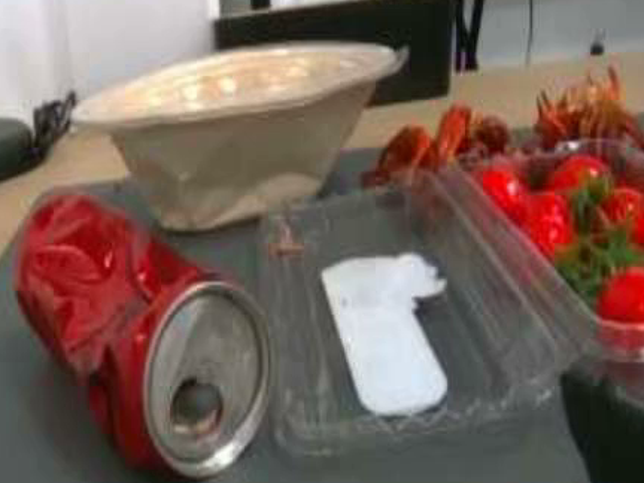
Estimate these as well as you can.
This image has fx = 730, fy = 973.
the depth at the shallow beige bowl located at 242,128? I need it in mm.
429 mm from the camera.
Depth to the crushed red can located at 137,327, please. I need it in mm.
Somewhere near 241 mm.
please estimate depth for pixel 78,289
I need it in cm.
The camera is 29.5 cm from pixel 78,289.
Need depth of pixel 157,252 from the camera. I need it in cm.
I'd say 28.6 cm.
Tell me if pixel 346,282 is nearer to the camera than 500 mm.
yes
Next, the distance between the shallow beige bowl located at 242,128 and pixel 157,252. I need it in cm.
15.4 cm
